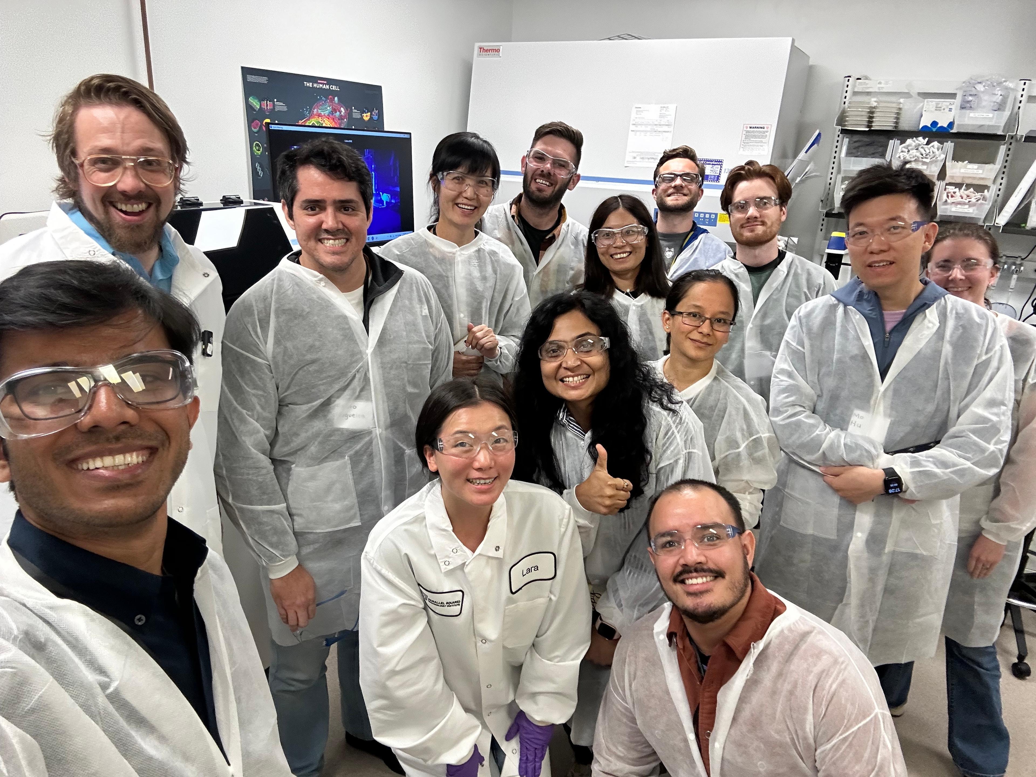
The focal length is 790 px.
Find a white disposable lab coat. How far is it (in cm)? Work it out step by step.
Position in the image: (324, 422)
Edge pixels: (287, 642), (368, 254)
Span in the image = sqrt((368 - 287)**2 + (642 - 254)**2) = 396 px
Real span ~ 76.0 cm
Distance from the camera = focal length * real span / span in the image = 790 * 76.0 / 396 = 151.6 cm
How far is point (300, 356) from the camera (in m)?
1.47
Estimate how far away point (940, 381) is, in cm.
157.6
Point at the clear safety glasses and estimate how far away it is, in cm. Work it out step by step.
Position in the image: (119, 165)
Edge pixels: (72, 161), (175, 171)
Span in the image = sqrt((175 - 72)**2 + (171 - 161)**2) = 103 px
Real span ~ 17.2 cm
Distance from the camera = focal length * real span / span in the image = 790 * 17.2 / 103 = 131.9 cm
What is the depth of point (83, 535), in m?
0.89
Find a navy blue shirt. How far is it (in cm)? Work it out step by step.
Position in the image: (134, 600)
Edge pixels: (18, 513), (225, 753)
Span in the image = sqrt((225 - 18)**2 + (753 - 513)**2) = 317 px
Real span ~ 37.7 cm
Distance from the camera = focal length * real span / span in the image = 790 * 37.7 / 317 = 94.0 cm
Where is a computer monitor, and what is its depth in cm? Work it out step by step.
Position in the image: (379, 165)
Edge pixels: (271, 123), (412, 203)
Span in the image = sqrt((412 - 271)**2 + (203 - 123)**2) = 162 px
Real span ~ 62.7 cm
Distance from the camera = focal length * real span / span in the image = 790 * 62.7 / 162 = 305.8 cm
